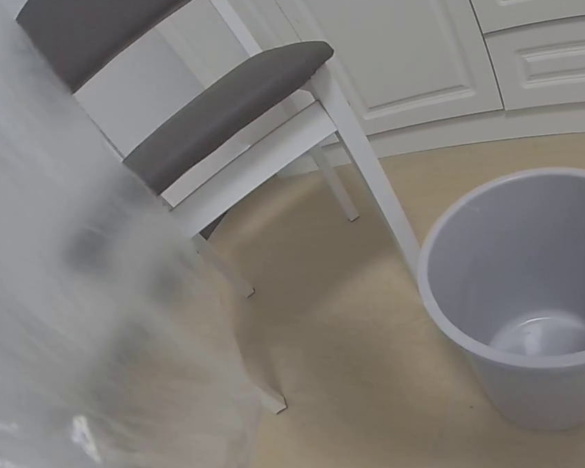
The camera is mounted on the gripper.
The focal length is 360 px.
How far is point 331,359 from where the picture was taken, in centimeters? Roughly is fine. 61 centimeters.
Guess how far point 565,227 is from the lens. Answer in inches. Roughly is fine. 13 inches.
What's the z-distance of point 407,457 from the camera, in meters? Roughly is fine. 0.41 meters.
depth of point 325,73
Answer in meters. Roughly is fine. 0.37 meters.
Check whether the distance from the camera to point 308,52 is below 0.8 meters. Yes.
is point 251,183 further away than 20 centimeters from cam Yes.
